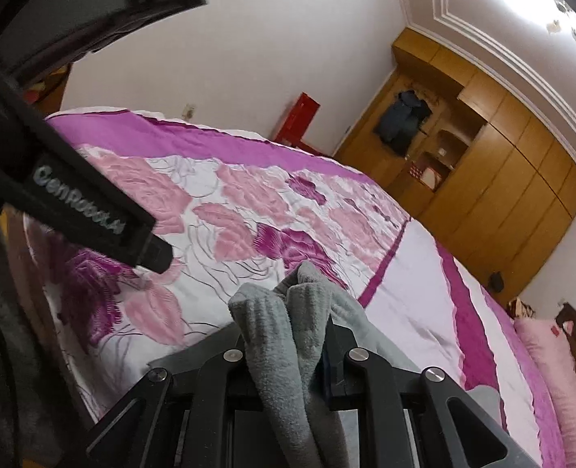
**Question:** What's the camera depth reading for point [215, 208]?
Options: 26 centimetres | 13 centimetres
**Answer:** 26 centimetres

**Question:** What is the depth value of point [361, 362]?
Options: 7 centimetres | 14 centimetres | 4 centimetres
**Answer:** 7 centimetres

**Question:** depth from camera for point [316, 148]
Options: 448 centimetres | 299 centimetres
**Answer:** 299 centimetres

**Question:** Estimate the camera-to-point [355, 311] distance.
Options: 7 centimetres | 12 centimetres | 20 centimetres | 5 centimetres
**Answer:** 20 centimetres

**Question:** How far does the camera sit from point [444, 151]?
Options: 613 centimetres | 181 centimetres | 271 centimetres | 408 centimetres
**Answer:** 271 centimetres

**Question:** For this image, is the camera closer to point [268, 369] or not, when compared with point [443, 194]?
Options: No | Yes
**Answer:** Yes

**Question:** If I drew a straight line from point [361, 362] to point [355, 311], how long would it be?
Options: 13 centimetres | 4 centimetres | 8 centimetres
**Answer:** 13 centimetres

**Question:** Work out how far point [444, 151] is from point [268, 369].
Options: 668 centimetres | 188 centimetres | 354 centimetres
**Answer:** 354 centimetres

